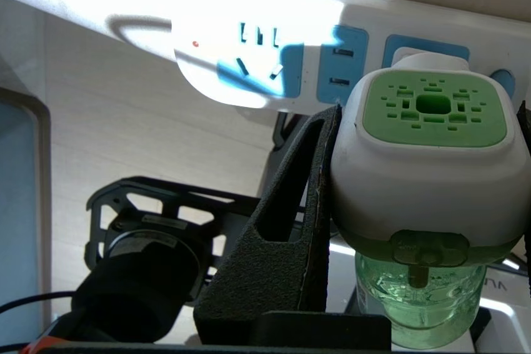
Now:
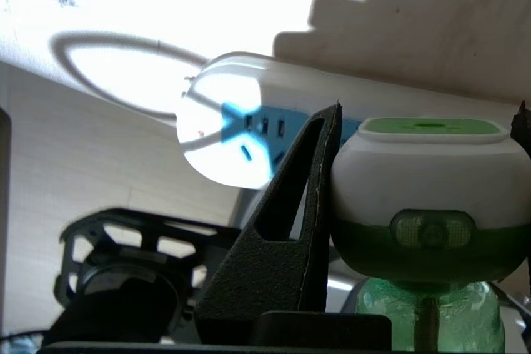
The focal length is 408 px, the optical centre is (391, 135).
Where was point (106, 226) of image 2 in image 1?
[129, 194]
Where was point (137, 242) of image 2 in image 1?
[158, 210]
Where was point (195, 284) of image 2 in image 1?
[215, 252]
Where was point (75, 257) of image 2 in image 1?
[101, 225]
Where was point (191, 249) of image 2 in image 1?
[210, 216]
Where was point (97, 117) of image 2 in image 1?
[127, 107]
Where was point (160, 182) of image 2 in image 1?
[188, 169]
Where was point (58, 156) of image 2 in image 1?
[93, 145]
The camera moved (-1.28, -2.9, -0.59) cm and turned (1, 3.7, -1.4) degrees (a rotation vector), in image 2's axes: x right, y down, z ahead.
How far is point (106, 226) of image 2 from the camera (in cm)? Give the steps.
In image 1: (129, 194)
Lens distortion: small
Without the rotation = (129, 194) rotated by (-1, -3.7, 1.4) degrees = (88, 197)
Disparity in y = 197 − 226 = -29 px
Pixels from centre = 197 − 135 = 62 px
Depth = (focal length × move down − pixels from centre × move ahead) ÷ disparity = (408 × (-2.9) − 62 × (-0.59)) ÷ (-29) = (-1183.2 − (-36.58)) ÷ (-29) = -1146.62 ÷ (-29) = 39.5 cm
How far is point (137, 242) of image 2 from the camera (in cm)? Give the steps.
In image 1: (158, 210)
Lens distortion: small
Without the rotation = (158, 210) rotated by (-1, -3.7, 1.4) degrees = (119, 214)
Disparity in y = 214 − 242 = -28 px
Pixels from centre = 214 − 135 = 79 px
Depth = (focal length × move down − pixels from centre × move ahead) ÷ disparity = (408 × (-2.9) − 79 × (-0.59)) ÷ (-28) = (-1183.2 − (-46.61)) ÷ (-28) = -1136.59 ÷ (-28) = 40.6 cm
